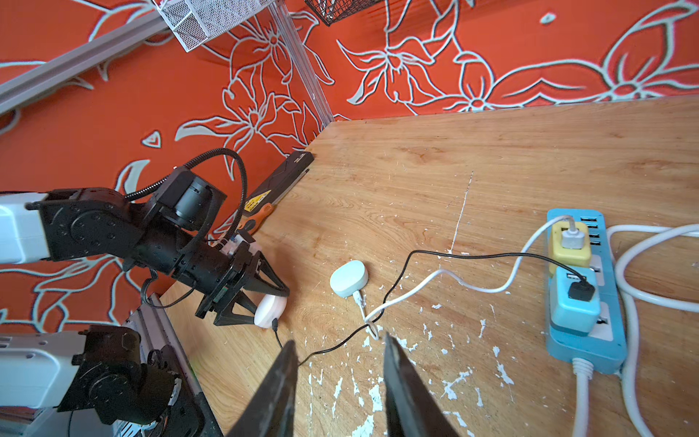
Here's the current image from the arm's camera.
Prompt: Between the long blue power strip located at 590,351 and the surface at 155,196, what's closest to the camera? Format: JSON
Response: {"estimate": "long blue power strip located at 590,351"}

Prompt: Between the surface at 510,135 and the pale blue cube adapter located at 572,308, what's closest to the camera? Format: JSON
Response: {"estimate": "pale blue cube adapter located at 572,308"}

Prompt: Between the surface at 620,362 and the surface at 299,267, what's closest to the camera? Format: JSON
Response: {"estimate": "surface at 620,362"}

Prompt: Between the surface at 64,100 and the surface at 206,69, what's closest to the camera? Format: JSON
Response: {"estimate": "surface at 64,100"}

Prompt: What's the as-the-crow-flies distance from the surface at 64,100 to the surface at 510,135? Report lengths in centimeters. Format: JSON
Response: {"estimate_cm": 86.0}

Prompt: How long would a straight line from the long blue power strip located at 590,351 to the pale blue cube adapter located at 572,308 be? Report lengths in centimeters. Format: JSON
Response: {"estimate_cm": 4.9}

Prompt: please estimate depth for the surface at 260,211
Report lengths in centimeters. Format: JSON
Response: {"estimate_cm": 62.8}

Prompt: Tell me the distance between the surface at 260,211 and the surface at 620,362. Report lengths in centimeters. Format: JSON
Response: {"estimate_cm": 62.3}

